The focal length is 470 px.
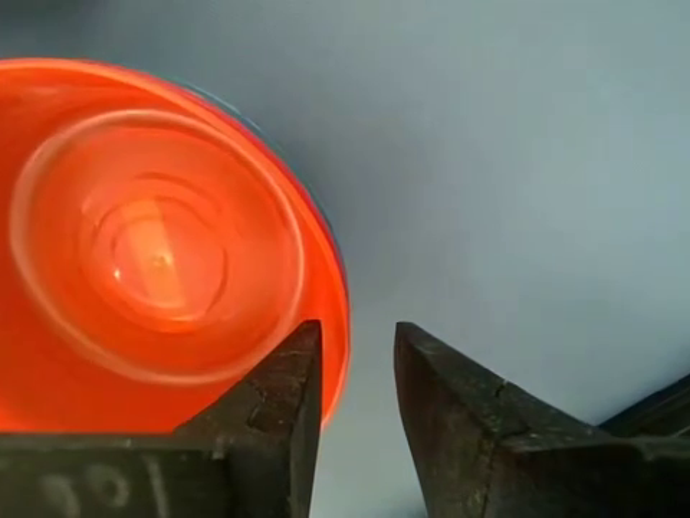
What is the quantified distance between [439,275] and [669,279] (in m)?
0.07

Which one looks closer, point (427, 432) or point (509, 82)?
point (427, 432)

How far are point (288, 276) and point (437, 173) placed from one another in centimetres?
5.5

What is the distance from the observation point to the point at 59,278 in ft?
0.41

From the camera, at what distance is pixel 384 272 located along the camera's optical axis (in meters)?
0.16

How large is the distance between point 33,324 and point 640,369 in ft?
0.64

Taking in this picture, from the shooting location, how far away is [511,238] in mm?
150

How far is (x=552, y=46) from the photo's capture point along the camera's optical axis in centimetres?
12.7

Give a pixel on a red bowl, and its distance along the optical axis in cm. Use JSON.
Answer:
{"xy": [111, 245], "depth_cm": 12.5}

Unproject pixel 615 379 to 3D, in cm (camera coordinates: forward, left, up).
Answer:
(16.9, -9.5, -4.2)

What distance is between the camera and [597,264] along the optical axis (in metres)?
0.15

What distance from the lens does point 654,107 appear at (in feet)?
0.44

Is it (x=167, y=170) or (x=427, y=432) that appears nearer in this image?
(x=427, y=432)

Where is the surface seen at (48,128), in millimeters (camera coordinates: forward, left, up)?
(102, 69, 30)

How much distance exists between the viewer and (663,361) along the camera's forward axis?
167mm

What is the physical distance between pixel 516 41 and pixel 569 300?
0.272 ft

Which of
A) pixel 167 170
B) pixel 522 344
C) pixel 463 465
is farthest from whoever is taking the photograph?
pixel 522 344

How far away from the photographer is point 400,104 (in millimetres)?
134
